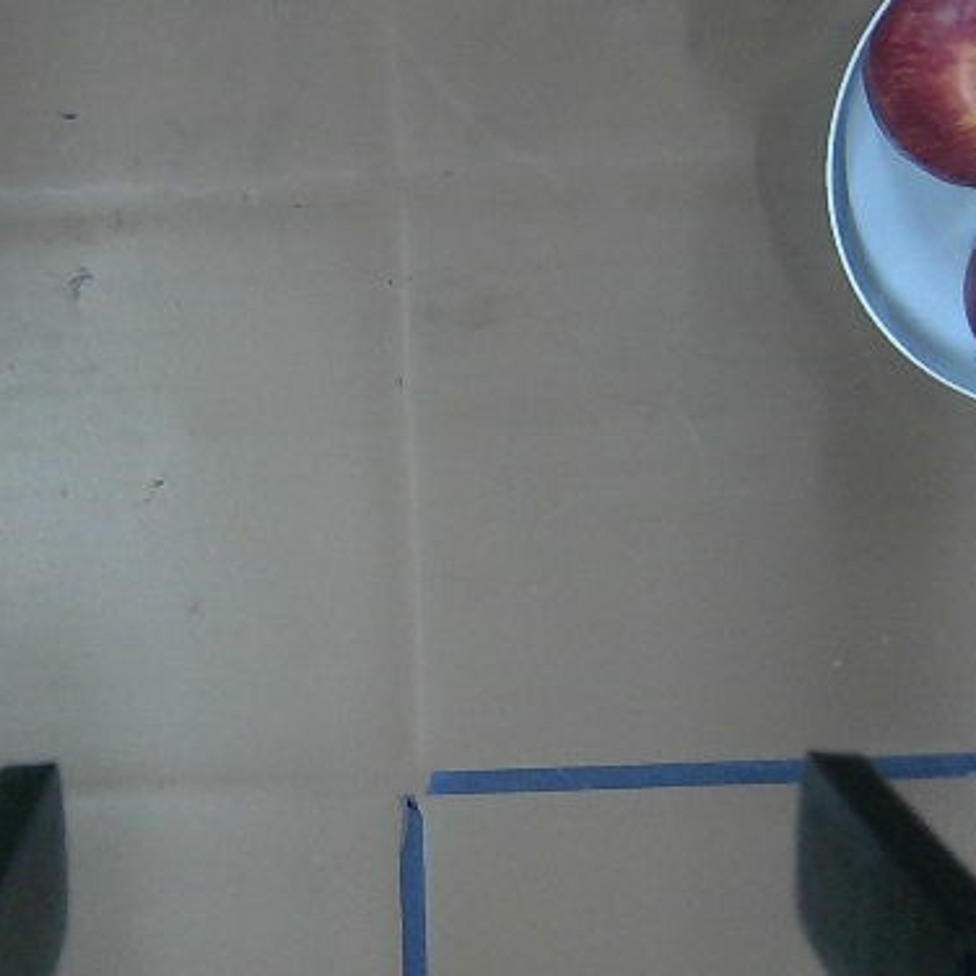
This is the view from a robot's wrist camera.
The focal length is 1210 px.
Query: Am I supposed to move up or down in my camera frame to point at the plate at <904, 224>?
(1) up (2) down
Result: (1) up
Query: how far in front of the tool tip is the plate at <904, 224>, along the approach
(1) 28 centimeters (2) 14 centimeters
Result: (1) 28 centimeters
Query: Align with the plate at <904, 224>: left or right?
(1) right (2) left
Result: (1) right
